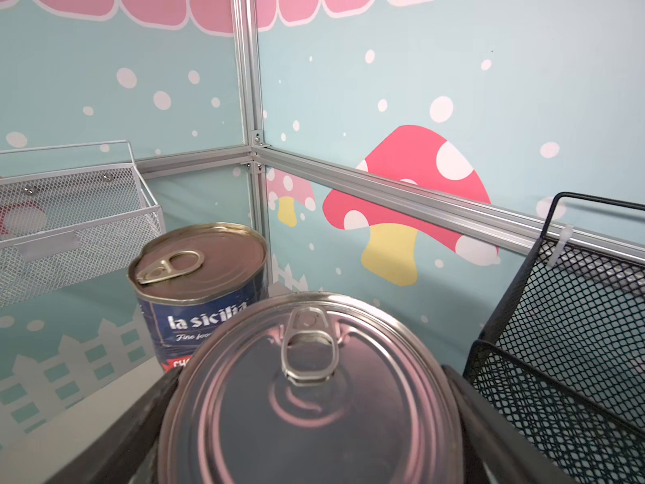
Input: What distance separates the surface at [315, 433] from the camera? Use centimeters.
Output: Approximately 7.6cm.
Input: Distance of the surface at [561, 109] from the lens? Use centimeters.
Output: Approximately 25.8cm.
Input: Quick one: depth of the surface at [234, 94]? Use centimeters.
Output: Approximately 54.5cm.
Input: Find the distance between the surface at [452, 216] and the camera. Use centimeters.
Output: Approximately 32.8cm.
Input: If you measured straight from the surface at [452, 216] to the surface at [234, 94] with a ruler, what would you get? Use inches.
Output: Approximately 18.8in.
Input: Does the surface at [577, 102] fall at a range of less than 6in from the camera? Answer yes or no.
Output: No.
